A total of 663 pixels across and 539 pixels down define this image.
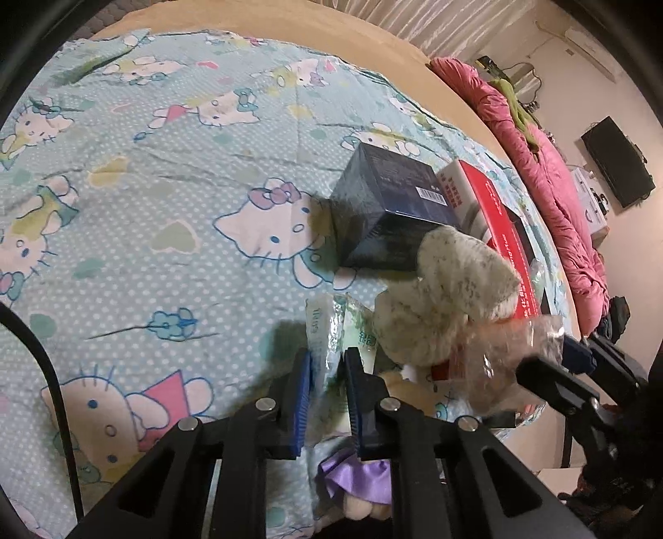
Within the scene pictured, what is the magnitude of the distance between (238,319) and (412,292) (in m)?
0.10

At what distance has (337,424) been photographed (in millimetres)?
112

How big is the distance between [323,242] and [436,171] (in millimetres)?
251

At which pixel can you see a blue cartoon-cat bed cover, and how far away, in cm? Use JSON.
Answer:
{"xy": [166, 187], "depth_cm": 14.6}

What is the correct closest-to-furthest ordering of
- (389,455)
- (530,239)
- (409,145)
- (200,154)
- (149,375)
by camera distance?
(389,455) < (149,375) < (200,154) < (409,145) < (530,239)

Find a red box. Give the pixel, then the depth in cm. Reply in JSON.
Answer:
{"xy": [497, 216], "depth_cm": 17.3}

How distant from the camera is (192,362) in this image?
0.12m

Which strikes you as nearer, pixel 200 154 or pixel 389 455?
pixel 389 455

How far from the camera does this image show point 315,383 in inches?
4.46

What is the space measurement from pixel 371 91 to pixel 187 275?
0.43 meters

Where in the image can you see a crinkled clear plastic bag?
(497, 357)

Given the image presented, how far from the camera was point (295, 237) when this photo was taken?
0.18 metres

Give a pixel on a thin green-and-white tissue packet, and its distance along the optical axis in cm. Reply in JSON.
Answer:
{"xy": [325, 332], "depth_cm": 11.9}

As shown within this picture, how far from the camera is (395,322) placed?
14.1 centimetres

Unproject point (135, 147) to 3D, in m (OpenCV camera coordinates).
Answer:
(-0.161, -0.119, 0.140)

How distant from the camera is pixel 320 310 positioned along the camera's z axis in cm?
12.6

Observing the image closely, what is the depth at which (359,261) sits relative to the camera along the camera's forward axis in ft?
0.63

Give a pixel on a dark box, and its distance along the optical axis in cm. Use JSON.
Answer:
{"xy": [390, 207], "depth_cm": 14.7}

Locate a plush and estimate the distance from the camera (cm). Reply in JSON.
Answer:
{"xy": [361, 481], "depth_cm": 11.6}

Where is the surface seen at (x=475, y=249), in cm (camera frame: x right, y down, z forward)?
(7.1, -2.0, 10.8)

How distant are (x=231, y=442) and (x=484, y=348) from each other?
0.407 feet

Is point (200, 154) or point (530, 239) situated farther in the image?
point (530, 239)

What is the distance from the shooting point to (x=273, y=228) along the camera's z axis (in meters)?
0.18
